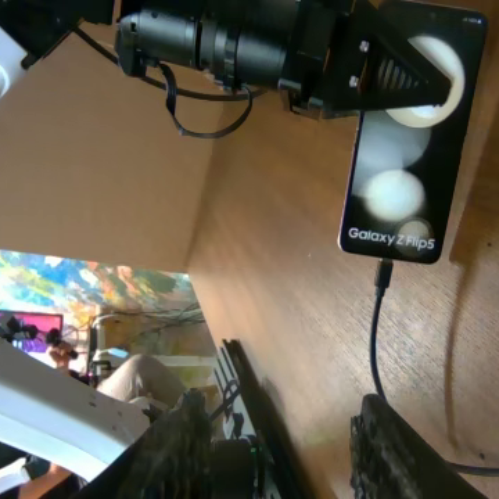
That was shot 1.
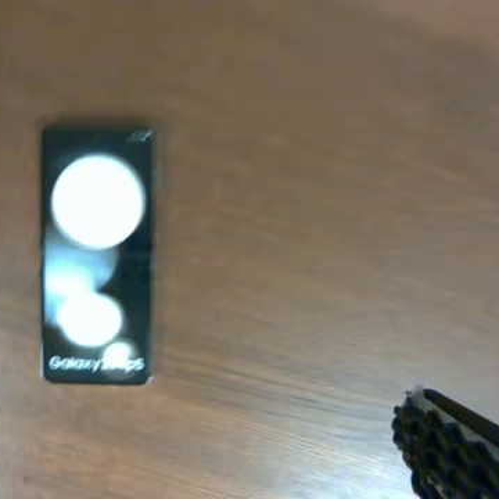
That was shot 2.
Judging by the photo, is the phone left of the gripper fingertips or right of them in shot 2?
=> Left.
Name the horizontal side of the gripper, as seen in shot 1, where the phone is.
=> Right.
